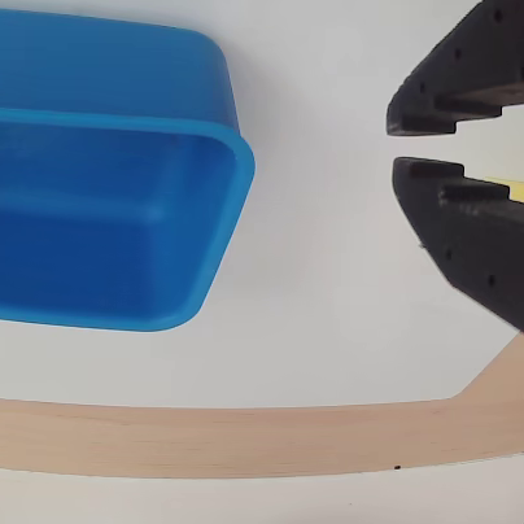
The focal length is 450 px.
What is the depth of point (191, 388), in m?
0.40
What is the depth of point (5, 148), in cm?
25.8
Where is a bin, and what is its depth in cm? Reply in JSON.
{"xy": [35, 174], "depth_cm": 26.7}
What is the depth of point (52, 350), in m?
0.37
